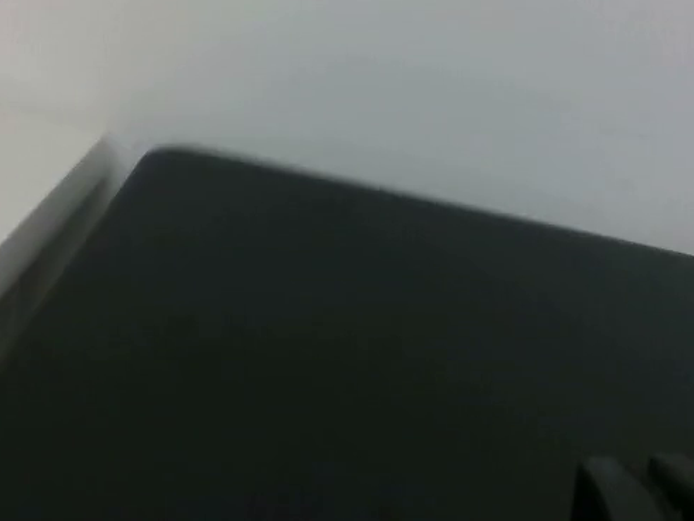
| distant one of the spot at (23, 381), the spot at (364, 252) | spot at (364, 252) |
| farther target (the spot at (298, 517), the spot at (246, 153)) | spot at (246, 153) |
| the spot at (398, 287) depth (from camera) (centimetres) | 49.9 |
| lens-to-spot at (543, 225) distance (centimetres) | 61.1 |
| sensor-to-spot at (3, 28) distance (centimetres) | 58.7 |
